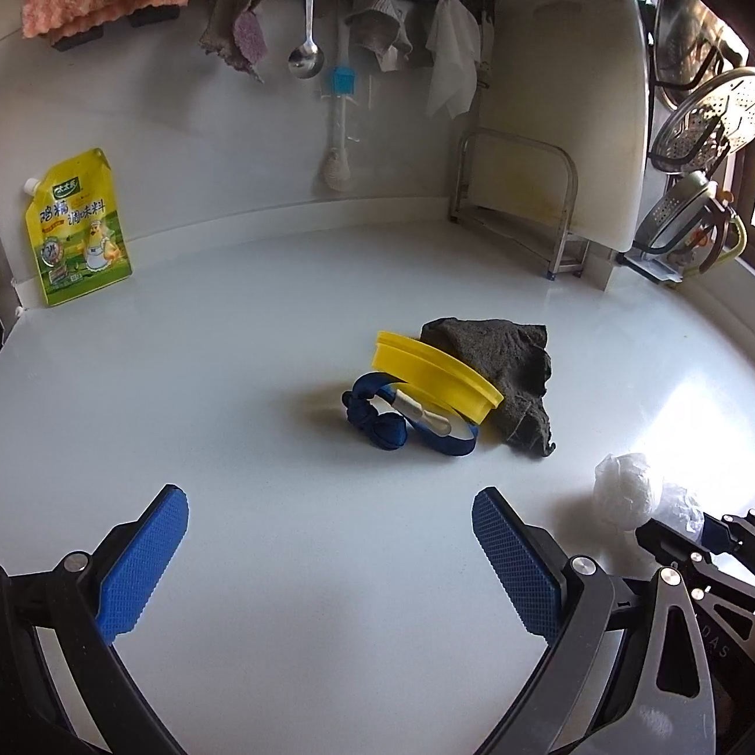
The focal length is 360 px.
If the yellow seasoning pouch were pushed to the right in the image, would it end up nearer the photo's centre?
[A] no
[B] yes
[B] yes
Which piece, right or left, would the yellow seasoning pouch land in if the picture were sliced top to bottom at a point between the yellow seasoning pouch and the yellow plastic lid?
[A] left
[B] right
[A] left
Using a heat-style depth colormap where near is light and far is dark, would the yellow seasoning pouch or the yellow plastic lid be the darker patch? Pick the yellow seasoning pouch or the yellow plastic lid.
[A] the yellow seasoning pouch
[B] the yellow plastic lid
[A] the yellow seasoning pouch
If the robot kept only the left half of the image, would the part of the grey cloth at (509, 355) still be visible?
[A] yes
[B] no
[B] no
